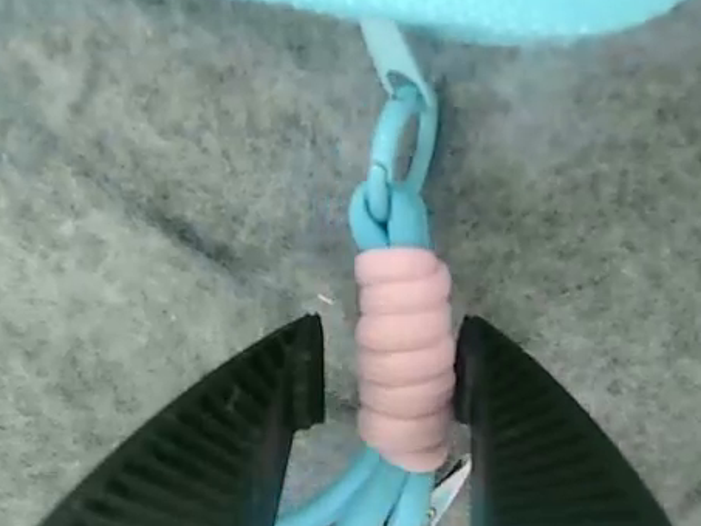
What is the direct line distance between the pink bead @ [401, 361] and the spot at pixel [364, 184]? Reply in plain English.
3.2 cm or so.

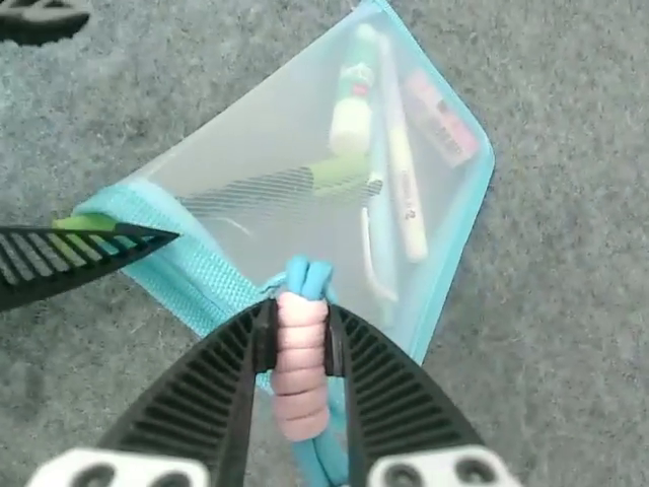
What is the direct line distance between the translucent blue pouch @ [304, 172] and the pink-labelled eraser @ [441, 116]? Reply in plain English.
9.7 cm or so.

